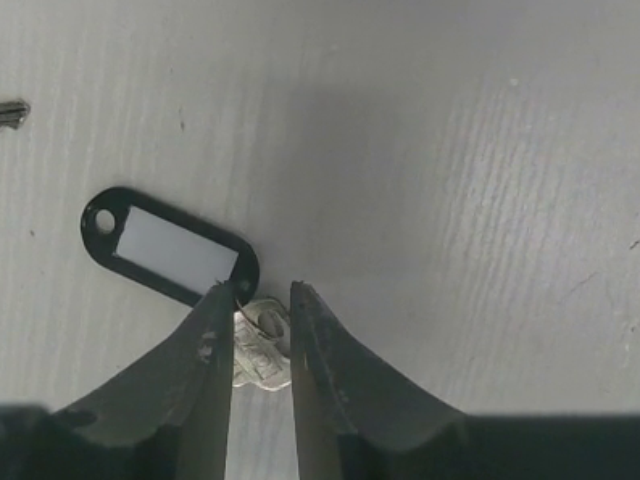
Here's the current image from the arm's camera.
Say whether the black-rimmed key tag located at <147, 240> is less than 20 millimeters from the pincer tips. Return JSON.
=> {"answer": false}
